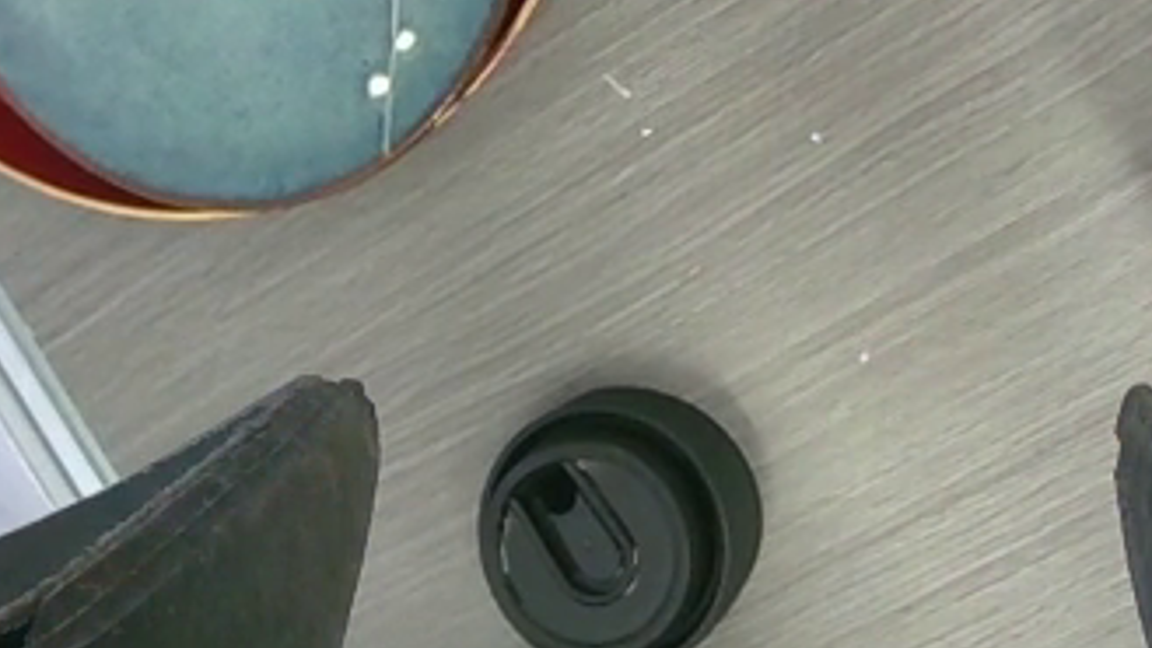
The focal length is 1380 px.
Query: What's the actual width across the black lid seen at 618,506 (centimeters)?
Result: 9.1 centimeters
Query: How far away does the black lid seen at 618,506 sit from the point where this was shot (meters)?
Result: 0.428 meters
